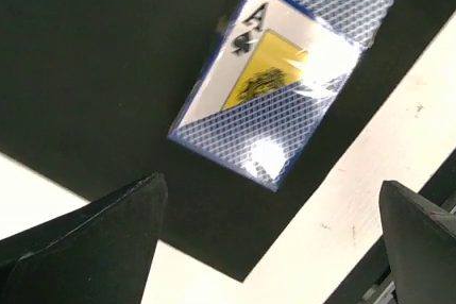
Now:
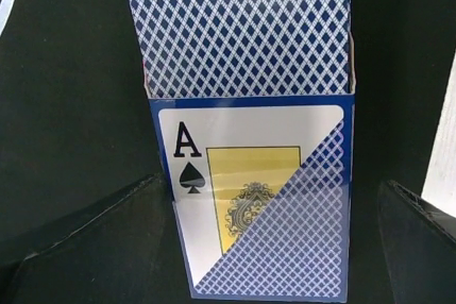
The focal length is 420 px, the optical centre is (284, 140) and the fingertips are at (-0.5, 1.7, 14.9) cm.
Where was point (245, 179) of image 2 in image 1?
[273, 64]
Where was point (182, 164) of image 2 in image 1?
[244, 29]
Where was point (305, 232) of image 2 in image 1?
[280, 125]
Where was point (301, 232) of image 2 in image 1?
[277, 123]
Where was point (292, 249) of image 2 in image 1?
[264, 133]
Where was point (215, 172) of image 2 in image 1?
[259, 48]
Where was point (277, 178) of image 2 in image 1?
[293, 74]
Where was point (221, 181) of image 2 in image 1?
[258, 57]
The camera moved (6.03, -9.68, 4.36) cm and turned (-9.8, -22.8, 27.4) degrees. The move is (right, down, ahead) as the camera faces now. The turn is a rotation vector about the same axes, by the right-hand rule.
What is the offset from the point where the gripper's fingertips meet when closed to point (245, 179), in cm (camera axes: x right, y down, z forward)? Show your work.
Same point in image 1: (273, 64)
Lens distortion: small
Without the rotation = (273, 64) rotated by (9.8, 22.8, -27.4) degrees = (387, -45)
Parallax in y = -45 - 179 = -224 px
Pixels from centre = -45 - 140 = -185 px
Depth = (focal length * move down - pixels from centre * move ahead) / parallax = (420 * (-9.68) - (-185) * 4.36) / (-224) = (-4065.6 - (-806.6)) / (-224) = -3259 / (-224) = 14.5 cm
Right of the camera = (x - centre x) * depth / focal length = (245 - 284) * 14.5 / 420 = -1.3 cm
Down from the camera = (y - centre y) * depth / focal length = (179 - 140) * 14.5 / 420 = 1.3 cm
From the fingertips = (right, down, depth) - fingertips = (-1.3, 1.3, 14.5) - (-0.5, 1.7, 14.9) = (-0.8, -0.4, -0.4) cm
Is that point where the fingertips would close? yes
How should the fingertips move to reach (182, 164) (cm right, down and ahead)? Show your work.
Same point in image 1: (244, 29)
Lens distortion: small
Without the rotation = (244, 29) rotated by (9.8, 22.8, -27.4) degrees = (342, -60)
Parallax in y = -60 - 164 = -224 px
Pixels from centre = -60 - 140 = -200 px
Depth = (focal length * move down - pixels from centre * move ahead) / parallax = (420 * (-9.68) - (-200) * 4.36) / (-224) = (-4065.6 - (-872)) / (-224) = -3193.6 / (-224) = 14.3 cm
Right of the camera = (x - centre x) * depth / focal length = (182 - 284) * 14.3 / 420 = -3.5 cm
Down from the camera = (y - centre y) * depth / focal length = (164 - 140) * 14.3 / 420 = 0.8 cm
From the fingertips = (right, down, depth) - fingertips = (-3.5, 0.8, 14.3) - (-0.5, 1.7, 14.9) = (-3.0, -0.9, -0.6) cm
Is that point where the fingertips would close? maybe
